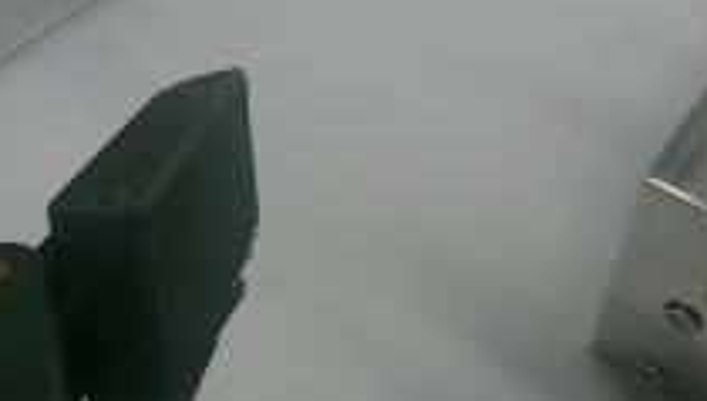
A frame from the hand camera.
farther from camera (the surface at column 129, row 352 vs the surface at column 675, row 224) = the surface at column 675, row 224
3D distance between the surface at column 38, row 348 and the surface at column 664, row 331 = 5.1 inches
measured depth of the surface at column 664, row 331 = 6.0 inches
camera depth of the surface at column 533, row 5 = 10.1 inches
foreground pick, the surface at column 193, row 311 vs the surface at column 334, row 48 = the surface at column 193, row 311
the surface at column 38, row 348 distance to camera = 2.5 inches
